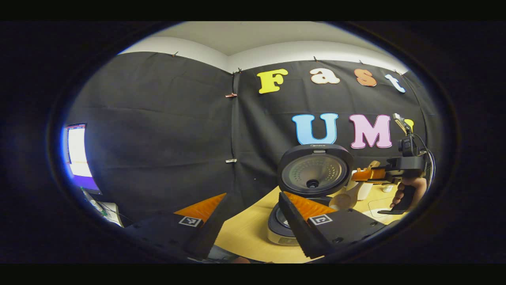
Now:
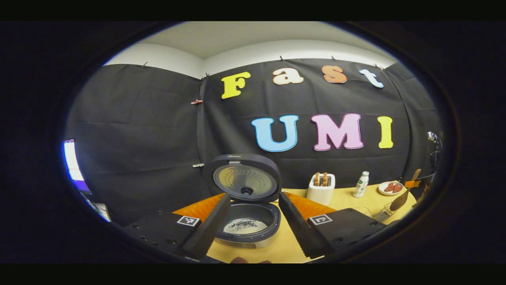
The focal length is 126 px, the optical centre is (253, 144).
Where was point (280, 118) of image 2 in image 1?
[321, 116]
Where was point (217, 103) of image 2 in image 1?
[254, 97]
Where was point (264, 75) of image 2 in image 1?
[301, 74]
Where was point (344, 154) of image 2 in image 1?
[375, 153]
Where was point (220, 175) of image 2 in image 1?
[293, 167]
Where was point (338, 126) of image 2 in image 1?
[372, 125]
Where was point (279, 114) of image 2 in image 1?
[319, 112]
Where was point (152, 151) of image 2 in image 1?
[184, 144]
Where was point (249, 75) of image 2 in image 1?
[286, 72]
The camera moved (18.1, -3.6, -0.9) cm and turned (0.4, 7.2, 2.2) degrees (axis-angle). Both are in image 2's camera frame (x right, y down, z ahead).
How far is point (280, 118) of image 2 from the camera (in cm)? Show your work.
Same point in image 1: (321, 116)
Lens distortion: too large to triangulate
Estimated depth ≈ 85.0 cm
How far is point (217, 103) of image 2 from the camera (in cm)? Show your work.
Same point in image 1: (254, 97)
Lens distortion: too large to triangulate
Estimated depth ≈ 105.2 cm
